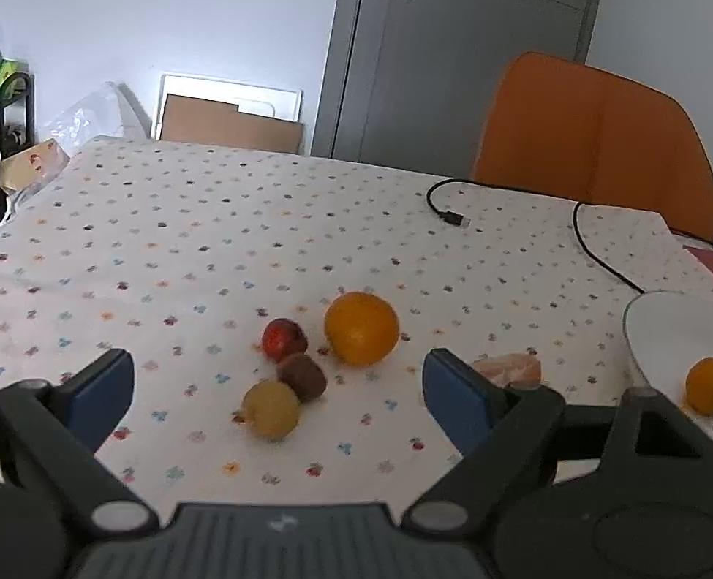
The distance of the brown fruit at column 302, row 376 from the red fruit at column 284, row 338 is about 2.9 centimeters.
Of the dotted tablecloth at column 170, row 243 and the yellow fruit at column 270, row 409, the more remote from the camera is the dotted tablecloth.
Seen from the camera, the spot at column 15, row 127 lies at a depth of 153.5 centimeters.
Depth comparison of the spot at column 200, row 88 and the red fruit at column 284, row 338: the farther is the spot at column 200, row 88.
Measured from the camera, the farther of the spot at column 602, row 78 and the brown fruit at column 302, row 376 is the spot at column 602, row 78.
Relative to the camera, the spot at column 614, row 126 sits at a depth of 80.5 centimeters.
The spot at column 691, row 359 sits 36.4 centimeters from the camera.
